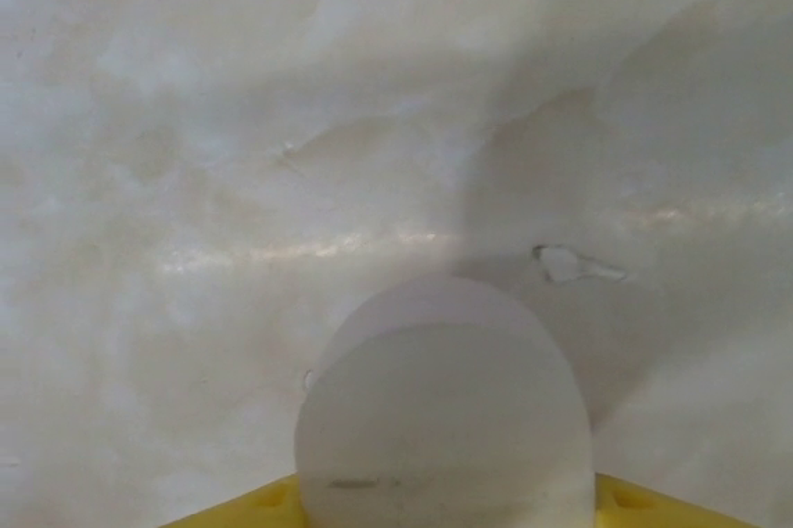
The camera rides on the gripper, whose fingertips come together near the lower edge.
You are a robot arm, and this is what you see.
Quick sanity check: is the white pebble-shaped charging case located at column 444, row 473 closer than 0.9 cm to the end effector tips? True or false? False.
